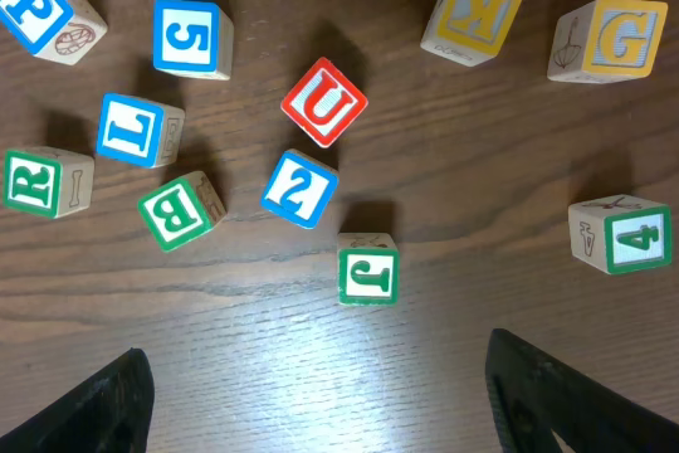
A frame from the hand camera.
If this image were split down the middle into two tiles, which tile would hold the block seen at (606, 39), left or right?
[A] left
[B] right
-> [B]
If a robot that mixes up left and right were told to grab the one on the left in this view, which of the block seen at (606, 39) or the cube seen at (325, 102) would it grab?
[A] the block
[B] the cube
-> [A]
